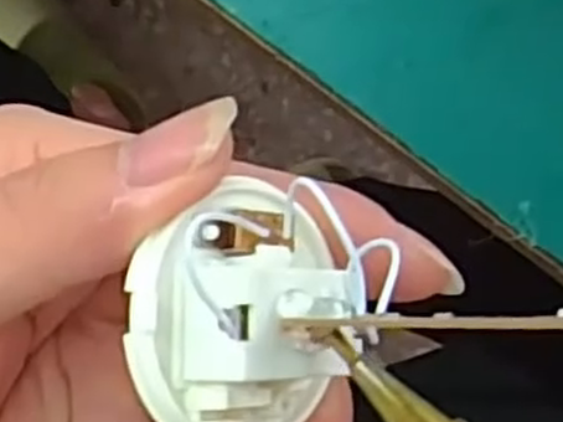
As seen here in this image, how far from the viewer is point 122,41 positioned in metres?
0.977

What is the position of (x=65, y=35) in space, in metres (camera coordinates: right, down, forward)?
(-0.221, -0.180, 0.977)

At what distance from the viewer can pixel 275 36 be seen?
0.253 metres

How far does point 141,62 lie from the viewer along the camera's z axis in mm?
986

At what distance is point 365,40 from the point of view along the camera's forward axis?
0.846ft

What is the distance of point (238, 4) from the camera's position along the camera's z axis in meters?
0.254

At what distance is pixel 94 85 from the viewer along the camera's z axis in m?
0.962

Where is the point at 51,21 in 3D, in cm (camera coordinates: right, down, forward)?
(-23.1, -19.1, 96.2)

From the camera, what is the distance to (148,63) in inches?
38.84

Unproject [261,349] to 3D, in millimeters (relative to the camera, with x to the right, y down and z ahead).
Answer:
(-3, 18, 124)

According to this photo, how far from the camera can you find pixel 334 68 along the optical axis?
25.6 cm

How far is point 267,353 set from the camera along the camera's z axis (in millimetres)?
125
